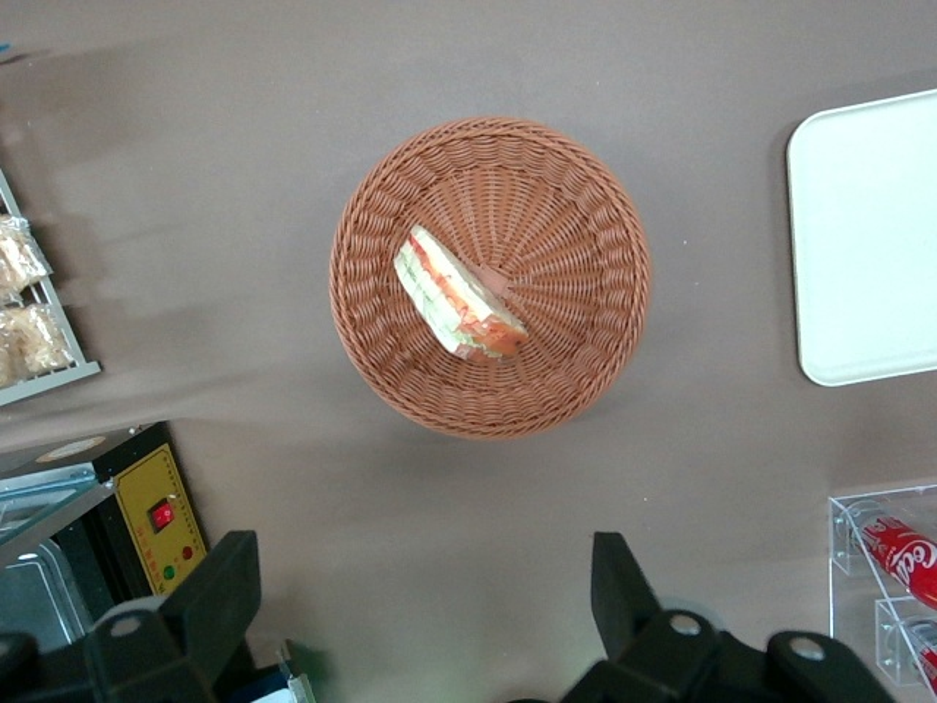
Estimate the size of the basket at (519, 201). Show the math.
True size ≈ 29.1 cm
Opposite edges: (489, 117), (489, 438)
Size in pixels = 438 - 117 = 321 px
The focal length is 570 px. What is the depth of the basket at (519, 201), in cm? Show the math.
Depth = focal length × true size / size in pixels = 570 × 29.1 / 321 = 51.7 cm
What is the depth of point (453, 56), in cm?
53.1
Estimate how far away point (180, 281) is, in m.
0.59
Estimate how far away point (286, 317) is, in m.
0.59
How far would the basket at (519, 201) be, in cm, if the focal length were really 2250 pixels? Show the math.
Depth = focal length × true size / size in pixels = 2250 × 29.1 / 321 = 204.0 cm
